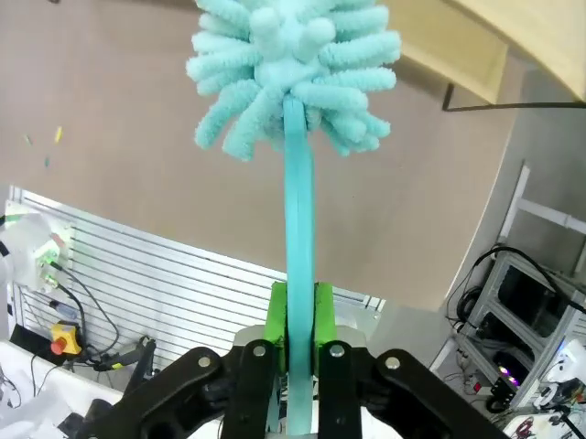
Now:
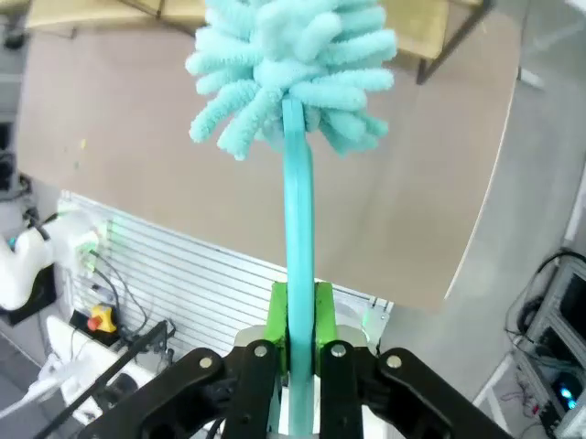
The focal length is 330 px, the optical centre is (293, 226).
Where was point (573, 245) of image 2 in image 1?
[508, 241]
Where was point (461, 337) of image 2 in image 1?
[406, 326]
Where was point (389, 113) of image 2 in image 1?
[415, 132]
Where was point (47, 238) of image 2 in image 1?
[6, 252]
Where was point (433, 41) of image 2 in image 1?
[491, 84]
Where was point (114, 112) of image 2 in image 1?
[104, 98]
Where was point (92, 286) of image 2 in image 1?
[50, 303]
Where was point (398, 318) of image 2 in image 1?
hidden
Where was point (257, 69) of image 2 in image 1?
moved
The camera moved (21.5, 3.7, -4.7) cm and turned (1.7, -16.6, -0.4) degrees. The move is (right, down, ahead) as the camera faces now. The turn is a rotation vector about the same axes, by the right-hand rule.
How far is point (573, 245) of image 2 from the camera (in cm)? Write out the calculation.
Match in image 1: (508, 241)
Lens distortion: too large to triangulate
Estimated depth ~ 120.9 cm
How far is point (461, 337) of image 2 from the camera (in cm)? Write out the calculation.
Match in image 1: (406, 326)
Lens distortion: too large to triangulate
Estimated depth ~ 145.5 cm
